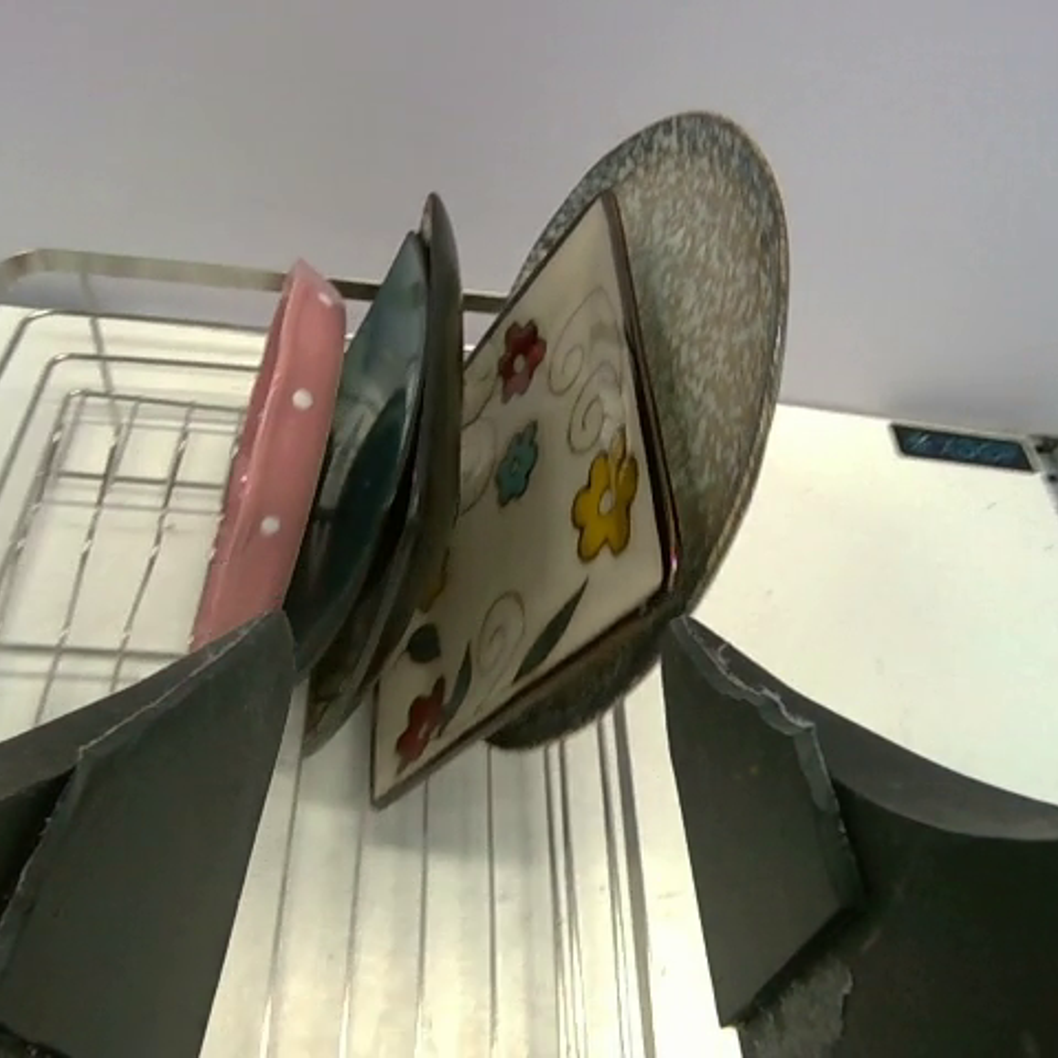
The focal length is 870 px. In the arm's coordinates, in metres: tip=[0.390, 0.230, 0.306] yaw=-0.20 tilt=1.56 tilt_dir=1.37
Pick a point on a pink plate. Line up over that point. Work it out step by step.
Pink plate: pixel (278, 457)
Going straight down, the gripper lands at: (423, 989)
Gap right in the picture ≈ -0.066 m
Gap up in the picture ≈ 0.136 m
Picture right, in the arm's axes = (cos(yaw), sin(yaw)) = (cos(-0.20), sin(-0.20)) = (0.980, -0.199)
Picture up, in the arm's axes = (-sin(yaw), cos(yaw)) = (0.199, 0.980)
Move = gap right · picture right + gap up · picture up = -0.066 · (0.980, -0.199) + 0.136 · (0.199, 0.980) = (-0.038, 0.146) m
Goal = tip + move = (0.390, 0.230) + (-0.038, 0.146) = (0.352, 0.376) m
Length of the move = √((-0.038)² + 0.146²) = 0.151 m
Lined up already (within 0.02 m)? 0.151 ≥ 0.02, so no
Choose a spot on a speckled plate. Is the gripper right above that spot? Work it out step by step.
Speckled plate: pixel (691, 181)
Going straight down, the gripper lands at: (423, 989)
Gap right in the picture ≈ 0.083 m
Gap up in the picture ≈ 0.245 m
Picture right, in the arm's axes = (cos(yaw), sin(yaw)) = (cos(-0.20), sin(-0.20)) = (0.980, -0.199)
Picture up, in the arm's axes = (-sin(yaw), cos(yaw)) = (0.199, 0.980)
Move = gap right · picture right + gap up · picture up = 0.083 · (0.980, -0.199) + 0.245 · (0.199, 0.980) = (0.130, 0.224) m
Goal = tip + move = (0.390, 0.230) + (0.130, 0.224) = (0.520, 0.454) m
Length of the move = √(0.130² + 0.224²) = 0.259 m
Lined up (within 0.02 m)? 0.259 ≥ 0.02, so no
